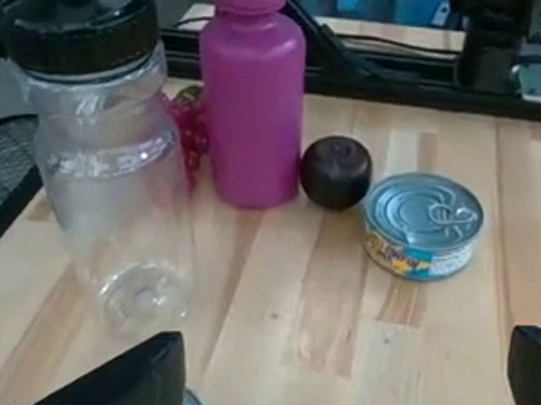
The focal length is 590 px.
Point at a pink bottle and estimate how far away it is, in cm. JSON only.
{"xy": [254, 75], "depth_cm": 38.8}
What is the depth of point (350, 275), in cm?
42.1
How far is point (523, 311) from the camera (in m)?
0.401
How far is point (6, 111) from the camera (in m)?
2.166
